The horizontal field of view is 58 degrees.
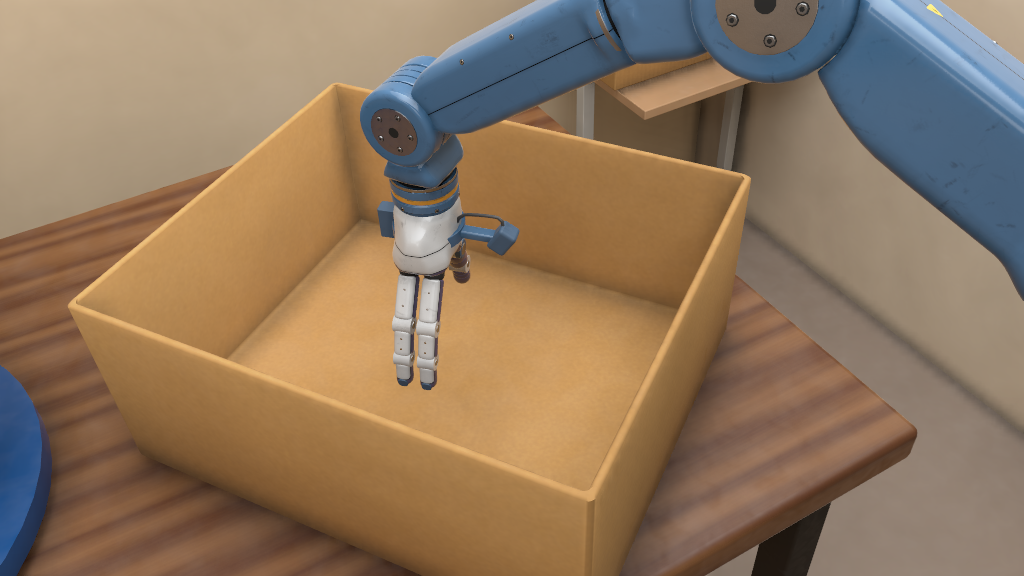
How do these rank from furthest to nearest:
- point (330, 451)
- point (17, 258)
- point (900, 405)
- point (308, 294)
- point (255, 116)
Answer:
point (900, 405)
point (255, 116)
point (17, 258)
point (308, 294)
point (330, 451)

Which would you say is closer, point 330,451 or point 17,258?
point 330,451

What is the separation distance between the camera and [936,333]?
199.7 centimetres

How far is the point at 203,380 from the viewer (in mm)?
805

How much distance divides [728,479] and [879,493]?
3.339ft

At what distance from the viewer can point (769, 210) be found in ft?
7.719

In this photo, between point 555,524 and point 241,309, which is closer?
point 555,524

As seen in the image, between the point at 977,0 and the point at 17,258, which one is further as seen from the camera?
the point at 977,0

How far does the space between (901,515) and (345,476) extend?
1.333 m

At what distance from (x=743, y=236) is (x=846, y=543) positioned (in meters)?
0.916

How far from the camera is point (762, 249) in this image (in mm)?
2352

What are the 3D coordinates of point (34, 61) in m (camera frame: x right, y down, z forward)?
(-0.808, -0.383, 1.548)

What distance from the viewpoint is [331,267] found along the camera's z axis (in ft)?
3.889

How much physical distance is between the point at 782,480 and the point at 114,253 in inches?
35.58

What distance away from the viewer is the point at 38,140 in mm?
1627

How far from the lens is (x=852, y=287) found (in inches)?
85.89

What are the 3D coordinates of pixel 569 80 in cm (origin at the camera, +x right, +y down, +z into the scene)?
(4.0, -14.3, 62.9)

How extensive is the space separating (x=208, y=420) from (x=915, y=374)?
165.4cm

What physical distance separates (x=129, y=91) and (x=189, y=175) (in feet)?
0.695

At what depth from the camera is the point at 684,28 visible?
56.0 cm

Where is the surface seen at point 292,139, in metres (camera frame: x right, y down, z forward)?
(-0.256, -0.173, 1.067)

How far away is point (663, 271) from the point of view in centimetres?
107.2

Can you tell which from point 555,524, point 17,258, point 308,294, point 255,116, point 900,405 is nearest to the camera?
point 555,524
